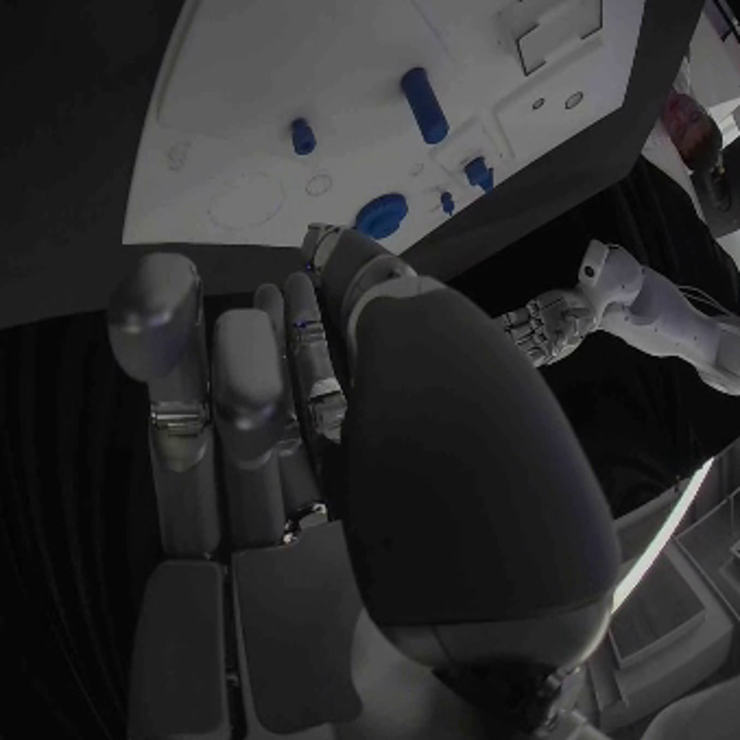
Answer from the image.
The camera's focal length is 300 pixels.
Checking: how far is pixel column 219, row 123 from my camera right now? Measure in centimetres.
11.7 cm.
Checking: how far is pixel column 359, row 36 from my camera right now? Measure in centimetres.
10.4 cm.
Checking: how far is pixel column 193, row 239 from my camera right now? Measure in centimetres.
20.7 cm.
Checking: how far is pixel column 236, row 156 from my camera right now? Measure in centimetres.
15.6 cm.
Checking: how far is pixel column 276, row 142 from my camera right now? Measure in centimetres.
14.8 cm.
